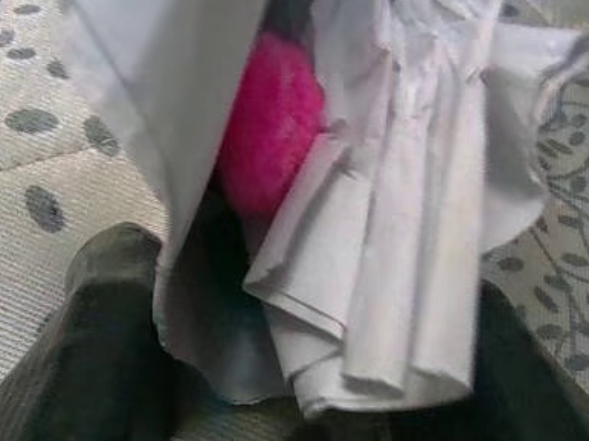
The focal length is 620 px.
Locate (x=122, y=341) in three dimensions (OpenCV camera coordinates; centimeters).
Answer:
(-1.9, 1.3, 6.6)

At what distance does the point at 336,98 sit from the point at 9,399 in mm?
51

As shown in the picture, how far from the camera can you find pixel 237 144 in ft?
0.234

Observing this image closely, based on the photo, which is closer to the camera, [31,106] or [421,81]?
[421,81]

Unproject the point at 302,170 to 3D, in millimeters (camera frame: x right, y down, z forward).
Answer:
(1, -6, 71)

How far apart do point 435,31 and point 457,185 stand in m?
0.023

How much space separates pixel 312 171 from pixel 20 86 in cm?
6.6

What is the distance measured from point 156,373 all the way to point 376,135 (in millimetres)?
38

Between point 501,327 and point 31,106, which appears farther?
point 31,106

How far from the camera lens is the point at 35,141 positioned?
102mm

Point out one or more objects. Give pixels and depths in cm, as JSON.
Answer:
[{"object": "crumpled white paper wrapper", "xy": [374, 174], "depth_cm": 7.1}]

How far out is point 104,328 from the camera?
6.7 cm

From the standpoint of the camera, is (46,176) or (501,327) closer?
(501,327)

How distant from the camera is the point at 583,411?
6.4 cm

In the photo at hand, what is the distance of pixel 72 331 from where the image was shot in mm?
68

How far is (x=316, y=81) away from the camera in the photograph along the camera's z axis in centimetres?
7.6

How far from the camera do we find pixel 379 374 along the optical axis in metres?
0.063

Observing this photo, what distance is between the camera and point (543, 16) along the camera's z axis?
0.149m
